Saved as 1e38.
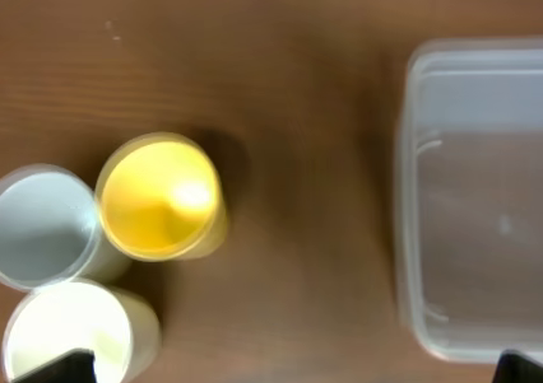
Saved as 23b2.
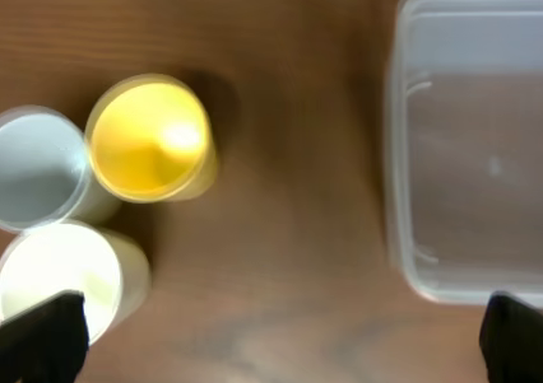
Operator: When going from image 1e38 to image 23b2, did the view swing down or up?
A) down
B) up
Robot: A
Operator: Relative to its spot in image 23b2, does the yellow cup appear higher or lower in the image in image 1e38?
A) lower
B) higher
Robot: A
